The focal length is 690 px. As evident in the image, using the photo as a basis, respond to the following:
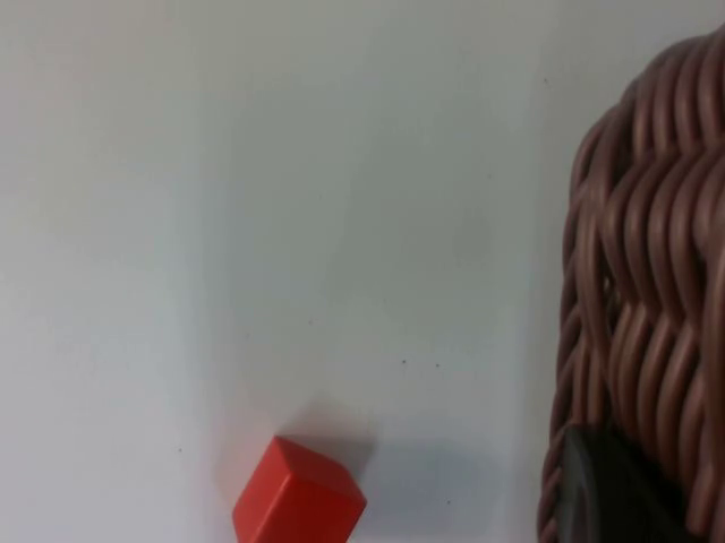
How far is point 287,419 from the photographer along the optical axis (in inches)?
9.01

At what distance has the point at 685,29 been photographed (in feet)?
0.825

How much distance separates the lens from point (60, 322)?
20.1 cm

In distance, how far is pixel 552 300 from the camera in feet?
0.835

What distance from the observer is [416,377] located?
0.794 feet

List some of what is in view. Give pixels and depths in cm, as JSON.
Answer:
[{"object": "red cube", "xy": [297, 502], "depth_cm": 20.2}]

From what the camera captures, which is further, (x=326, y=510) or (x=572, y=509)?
(x=326, y=510)

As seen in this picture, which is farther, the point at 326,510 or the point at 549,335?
the point at 549,335

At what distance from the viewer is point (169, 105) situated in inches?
7.88

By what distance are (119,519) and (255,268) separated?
88 mm

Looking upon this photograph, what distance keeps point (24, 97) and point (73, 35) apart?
0.021 metres

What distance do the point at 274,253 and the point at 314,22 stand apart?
0.071m

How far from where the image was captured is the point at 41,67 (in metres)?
0.188

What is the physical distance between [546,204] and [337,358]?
92 mm

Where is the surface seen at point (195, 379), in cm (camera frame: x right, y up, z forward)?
(-5.3, -3.0, 21.7)

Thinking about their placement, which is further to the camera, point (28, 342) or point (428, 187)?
point (428, 187)

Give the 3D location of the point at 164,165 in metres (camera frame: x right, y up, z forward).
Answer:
(-0.059, 0.034, 0.203)

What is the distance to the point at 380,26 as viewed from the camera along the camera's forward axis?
0.709 feet
